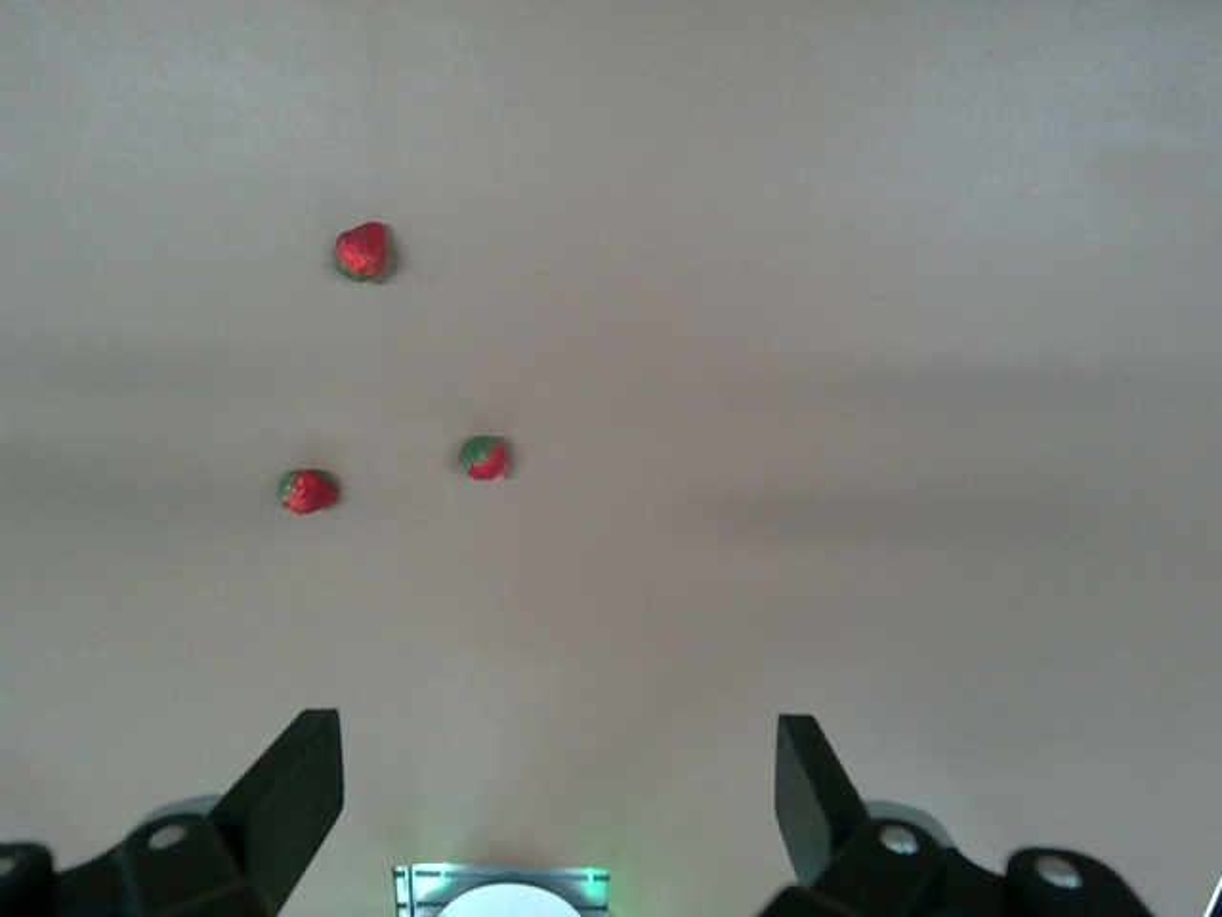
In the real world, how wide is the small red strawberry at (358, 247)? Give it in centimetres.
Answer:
3.1 cm
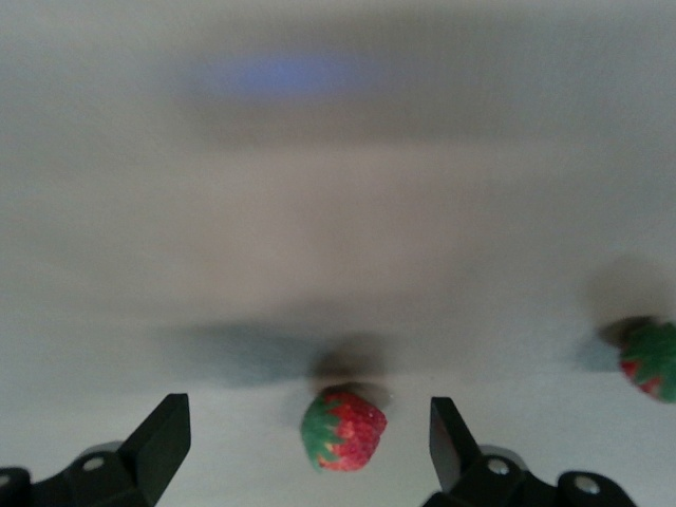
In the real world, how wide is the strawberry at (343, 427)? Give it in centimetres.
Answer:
3.1 cm
